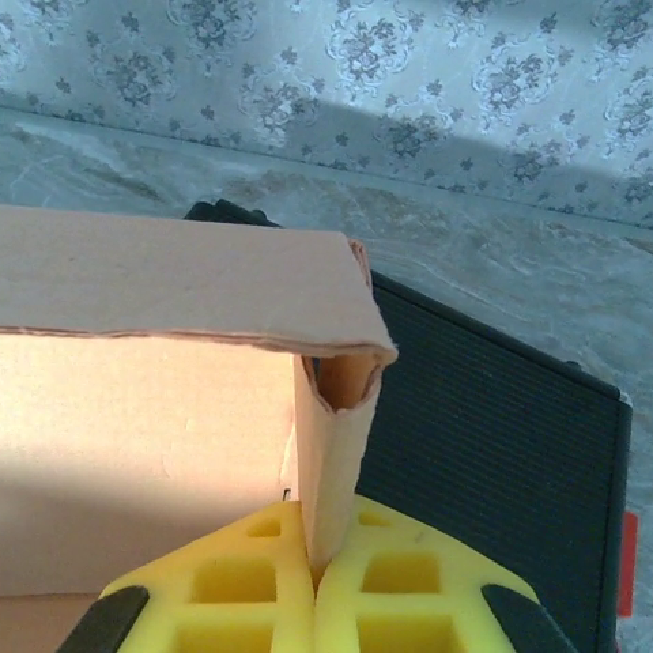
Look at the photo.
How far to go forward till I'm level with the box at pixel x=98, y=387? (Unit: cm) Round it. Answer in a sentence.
In the gripper's forward direction, the gap from the tips to the box at pixel x=98, y=387 measures 3 cm.
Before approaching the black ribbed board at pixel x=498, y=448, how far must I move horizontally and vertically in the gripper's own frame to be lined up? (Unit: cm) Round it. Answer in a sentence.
In gripper coordinates, pointing the fingers straight at the black ribbed board at pixel x=498, y=448 calls for a shift of 10 cm right and 11 cm down.
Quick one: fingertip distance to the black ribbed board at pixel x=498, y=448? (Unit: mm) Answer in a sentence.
The Euclidean distance from the gripper fingertips to the black ribbed board at pixel x=498, y=448 is 218 mm.
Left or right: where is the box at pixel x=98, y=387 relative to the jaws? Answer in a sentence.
Relative to the end effector, the box at pixel x=98, y=387 falls on the left.
